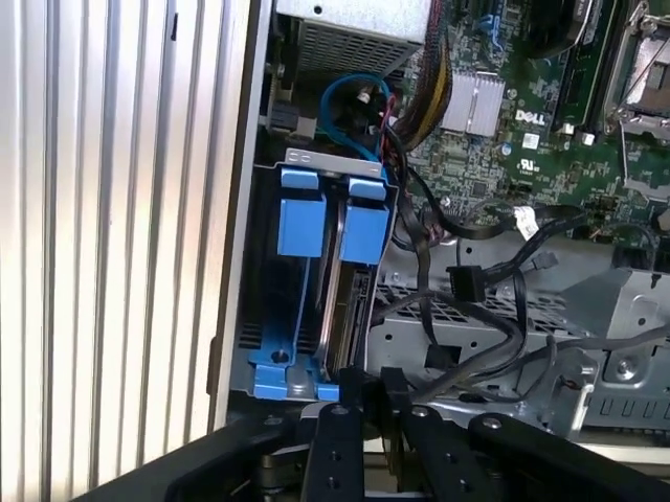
Tell me the distance from the viewpoint to the disk.
Answer:
about 20.7 cm
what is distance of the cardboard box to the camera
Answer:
not visible
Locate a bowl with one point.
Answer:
not visible
